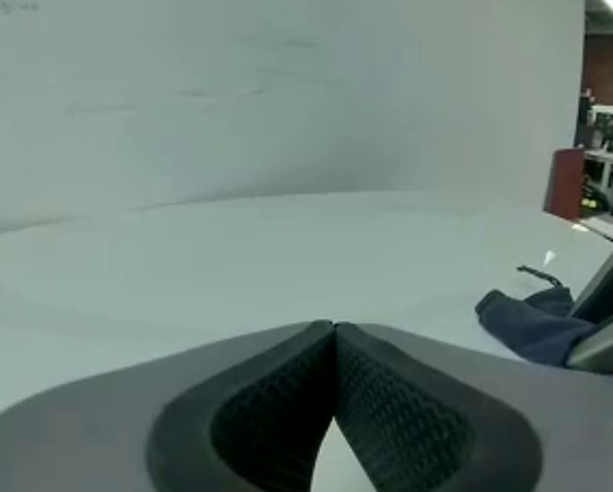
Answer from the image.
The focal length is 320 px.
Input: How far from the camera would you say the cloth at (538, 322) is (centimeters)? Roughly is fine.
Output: roughly 22 centimeters
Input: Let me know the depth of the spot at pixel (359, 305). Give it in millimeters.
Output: roughly 306 millimeters
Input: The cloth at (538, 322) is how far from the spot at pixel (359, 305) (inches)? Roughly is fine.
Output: roughly 6 inches
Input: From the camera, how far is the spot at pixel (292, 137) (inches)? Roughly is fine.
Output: roughly 22 inches
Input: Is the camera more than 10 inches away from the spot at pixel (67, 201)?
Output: yes
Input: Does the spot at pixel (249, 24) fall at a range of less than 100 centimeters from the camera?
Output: yes
